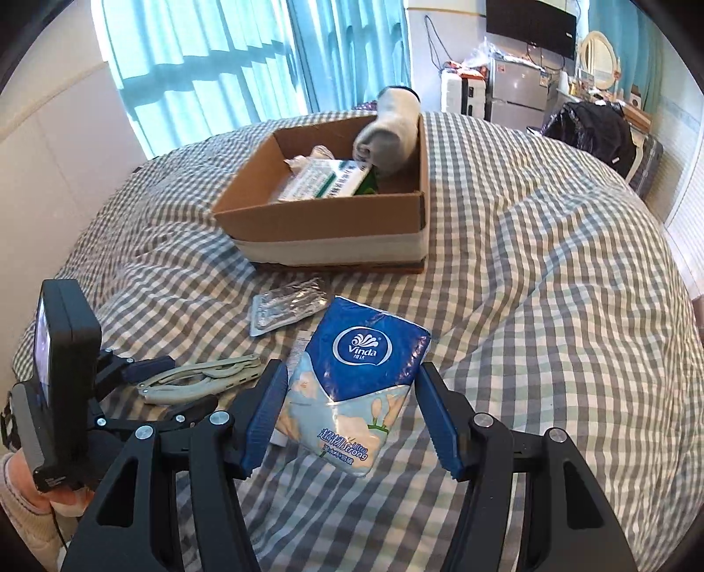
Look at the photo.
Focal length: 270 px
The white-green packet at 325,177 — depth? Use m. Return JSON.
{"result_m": 0.261}
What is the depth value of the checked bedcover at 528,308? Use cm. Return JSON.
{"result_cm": 21.9}
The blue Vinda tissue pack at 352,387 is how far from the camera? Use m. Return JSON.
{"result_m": 0.106}
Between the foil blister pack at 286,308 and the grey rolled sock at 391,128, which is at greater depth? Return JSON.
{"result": "foil blister pack"}
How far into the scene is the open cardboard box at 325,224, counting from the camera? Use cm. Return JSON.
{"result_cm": 24.2}
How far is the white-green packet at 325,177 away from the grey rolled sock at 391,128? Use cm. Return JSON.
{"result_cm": 8.5}
